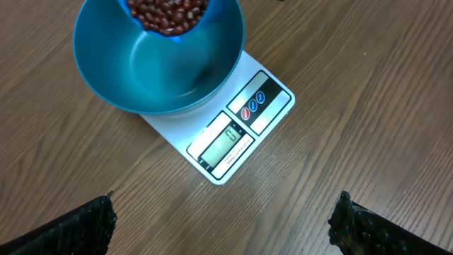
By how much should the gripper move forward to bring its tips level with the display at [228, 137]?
Ignoring sideways offset, the display at [228, 137] is ahead of the fingertips along the tool axis by 18 centimetres.
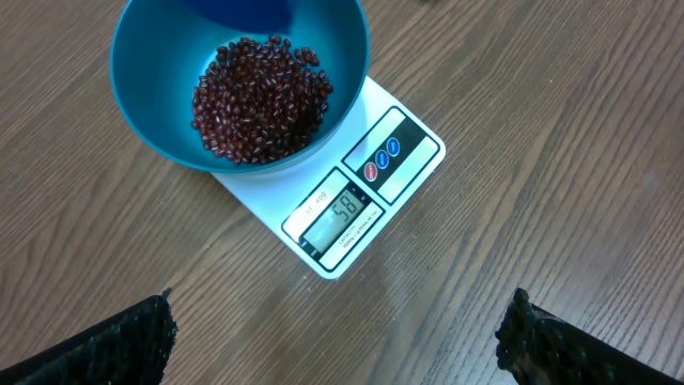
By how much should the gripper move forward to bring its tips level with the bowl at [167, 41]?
Ignoring sideways offset, the bowl at [167, 41] is ahead of the fingertips along the tool axis by 21 centimetres.
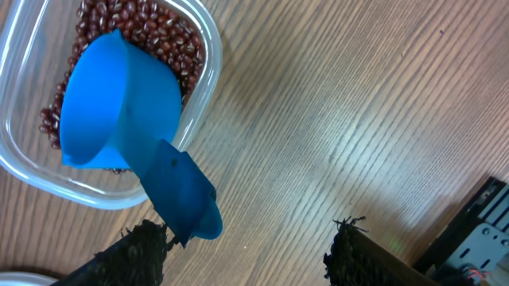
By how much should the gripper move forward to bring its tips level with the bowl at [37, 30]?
Ignoring sideways offset, the bowl at [37, 30] is ahead of the fingertips along the tool axis by 9 centimetres.
